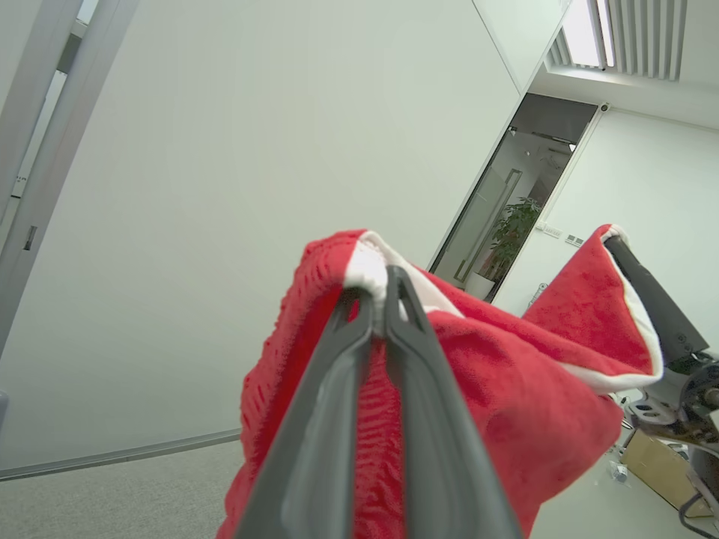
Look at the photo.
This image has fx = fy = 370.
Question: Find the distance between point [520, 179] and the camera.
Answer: about 434 centimetres

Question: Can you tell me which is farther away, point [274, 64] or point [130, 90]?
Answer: point [274, 64]

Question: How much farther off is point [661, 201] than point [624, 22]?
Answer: about 60 centimetres

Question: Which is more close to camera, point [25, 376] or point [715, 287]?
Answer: point [25, 376]

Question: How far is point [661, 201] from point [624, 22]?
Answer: about 153 centimetres

